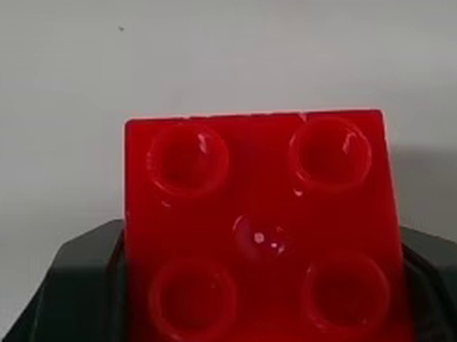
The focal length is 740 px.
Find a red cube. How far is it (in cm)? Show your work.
Location: (262, 242)
Opposite edges: (128, 266), (402, 254)
Size in the image = √((402 - 128)² + (266 - 254)²) = 274 px
Actual size ≈ 3.0 cm
Distance from the camera = focal length × actual size / size in the image = 740 × 3.0 / 274 = 8.1 cm
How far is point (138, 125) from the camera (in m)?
0.085
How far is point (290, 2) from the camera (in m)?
0.124
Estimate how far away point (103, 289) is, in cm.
7.3
